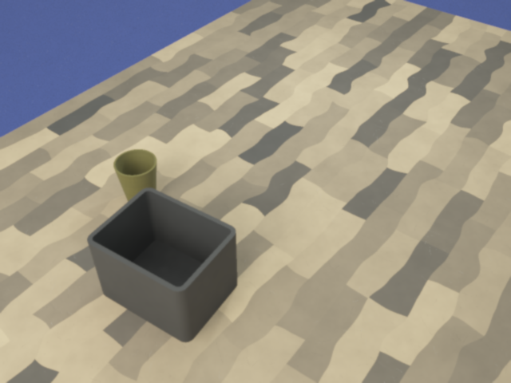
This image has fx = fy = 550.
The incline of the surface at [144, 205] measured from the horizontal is 90°.
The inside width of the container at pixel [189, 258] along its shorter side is 114 mm.
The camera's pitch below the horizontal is 43°.
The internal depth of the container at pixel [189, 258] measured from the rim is 105 mm.
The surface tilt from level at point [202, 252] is 90°.
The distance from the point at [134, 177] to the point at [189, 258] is 155 mm.
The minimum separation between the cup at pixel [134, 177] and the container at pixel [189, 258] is 69 mm.
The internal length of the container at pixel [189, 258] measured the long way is 149 mm.
